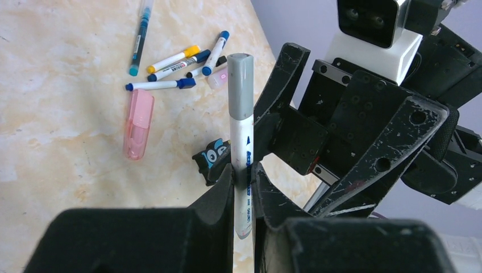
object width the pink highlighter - 2.5 centimetres.
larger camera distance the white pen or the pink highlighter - The pink highlighter.
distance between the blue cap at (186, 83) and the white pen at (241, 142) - 24.9 centimetres.
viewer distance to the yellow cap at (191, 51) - 38.3 centimetres.
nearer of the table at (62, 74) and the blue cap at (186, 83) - The table.
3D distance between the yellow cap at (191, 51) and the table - 18.5 centimetres.
